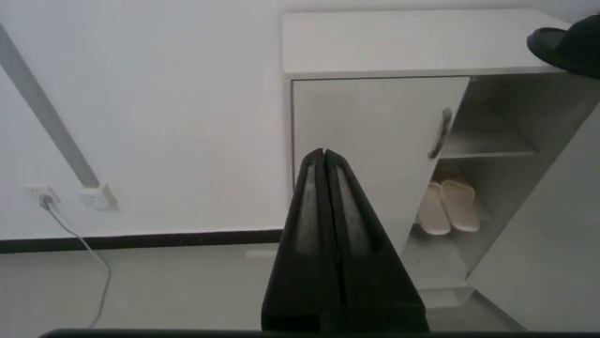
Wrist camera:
Out of the surface at (137, 128) and the surface at (336, 130), the one further from the camera is the surface at (137, 128).
Out of the surface at (86, 271) and the surface at (407, 41), the one further from the camera is the surface at (86, 271).
distance from the surface at (475, 95) to the surface at (336, 130) is roughly 486 millimetres
In this image, the depth of the surface at (475, 95) is roughly 723 millimetres.
In this image, the depth of the surface at (176, 77) is roughly 658 millimetres.
Seen from the camera, the surface at (71, 76) lies at a depth of 647 millimetres.
